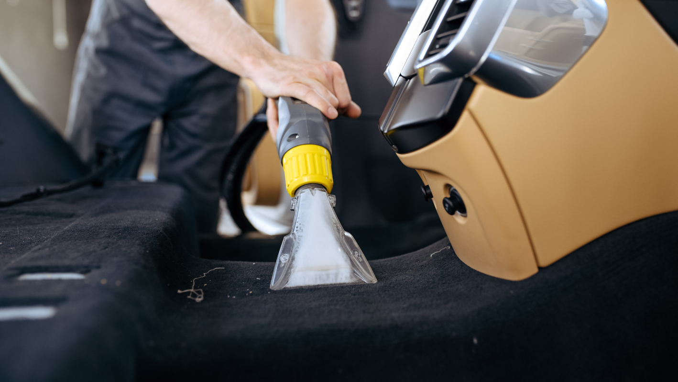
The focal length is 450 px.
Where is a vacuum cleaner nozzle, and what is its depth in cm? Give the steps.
Pixel: (312, 207)
Edge pixels: (296, 100), (324, 284)
Size in pixels = √((324 - 296)² + (284 - 100)²) = 186 px
Actual size ≈ 19.4 cm
Depth = focal length × actual size / size in pixels = 450 × 19.4 / 186 = 46.9 cm
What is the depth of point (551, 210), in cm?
39.9
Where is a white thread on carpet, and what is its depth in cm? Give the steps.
Pixel: (197, 291)
Edge pixels: (188, 297), (220, 266)
Size in pixels = √((220 - 188)² + (297 - 266)²) = 45 px
Actual size ≈ 4.1 cm
Depth = focal length × actual size / size in pixels = 450 × 4.1 / 45 = 41.0 cm
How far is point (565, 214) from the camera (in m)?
0.40
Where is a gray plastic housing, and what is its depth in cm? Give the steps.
Pixel: (300, 126)
Edge pixels: (278, 113), (332, 143)
Size in pixels = √((332 - 278)² + (143 - 113)²) = 62 px
Actual size ≈ 7.0 cm
Depth = focal length × actual size / size in pixels = 450 × 7.0 / 62 = 50.8 cm
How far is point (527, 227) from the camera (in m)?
0.40
